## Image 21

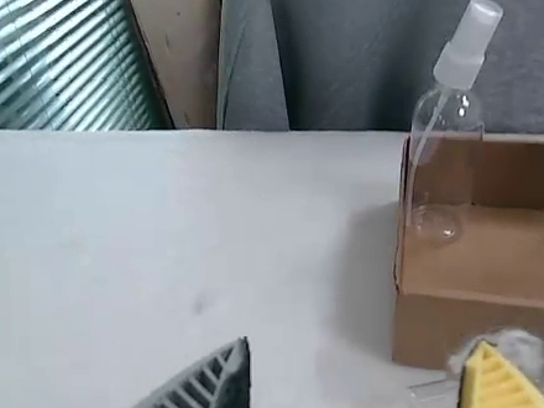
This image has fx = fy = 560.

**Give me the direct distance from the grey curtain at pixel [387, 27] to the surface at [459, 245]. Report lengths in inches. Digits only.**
8.2

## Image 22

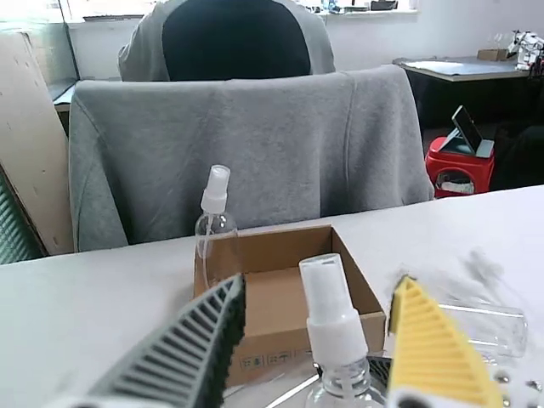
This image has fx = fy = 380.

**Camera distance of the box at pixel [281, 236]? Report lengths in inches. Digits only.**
16.8

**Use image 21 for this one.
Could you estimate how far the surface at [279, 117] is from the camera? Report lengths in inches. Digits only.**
22.4

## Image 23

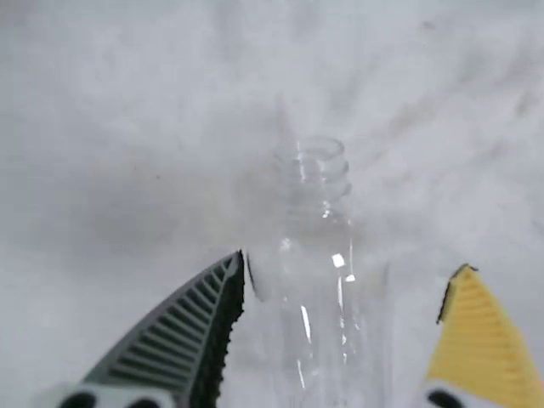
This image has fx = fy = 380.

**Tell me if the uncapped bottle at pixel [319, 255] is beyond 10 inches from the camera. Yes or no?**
no

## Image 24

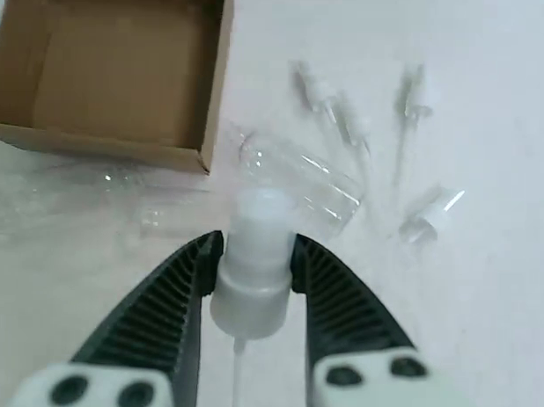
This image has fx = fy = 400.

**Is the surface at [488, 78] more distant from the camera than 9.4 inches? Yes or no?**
yes

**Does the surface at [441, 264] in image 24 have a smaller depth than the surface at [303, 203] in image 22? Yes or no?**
yes

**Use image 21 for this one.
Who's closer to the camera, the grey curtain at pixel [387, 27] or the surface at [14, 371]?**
surface at [14, 371]

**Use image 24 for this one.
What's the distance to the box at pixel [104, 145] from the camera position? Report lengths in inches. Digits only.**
11.7

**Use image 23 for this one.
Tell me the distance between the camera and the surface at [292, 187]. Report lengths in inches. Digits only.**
5.0

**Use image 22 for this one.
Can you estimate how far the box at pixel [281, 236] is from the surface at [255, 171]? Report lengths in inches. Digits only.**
5.3

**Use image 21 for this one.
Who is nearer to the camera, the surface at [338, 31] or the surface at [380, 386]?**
surface at [380, 386]

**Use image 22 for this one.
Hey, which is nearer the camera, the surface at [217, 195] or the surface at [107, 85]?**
surface at [217, 195]

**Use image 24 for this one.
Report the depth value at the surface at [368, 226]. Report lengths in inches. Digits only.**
12.4

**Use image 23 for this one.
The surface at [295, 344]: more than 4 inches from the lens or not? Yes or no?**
yes

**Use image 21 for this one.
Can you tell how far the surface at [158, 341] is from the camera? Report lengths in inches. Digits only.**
13.8

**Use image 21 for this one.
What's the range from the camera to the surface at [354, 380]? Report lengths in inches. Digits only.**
12.2

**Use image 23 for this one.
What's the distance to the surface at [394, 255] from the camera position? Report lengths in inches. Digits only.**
5.5

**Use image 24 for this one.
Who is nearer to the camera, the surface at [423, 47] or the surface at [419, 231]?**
surface at [419, 231]

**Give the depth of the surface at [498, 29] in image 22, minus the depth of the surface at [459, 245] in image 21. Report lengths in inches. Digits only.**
67.1

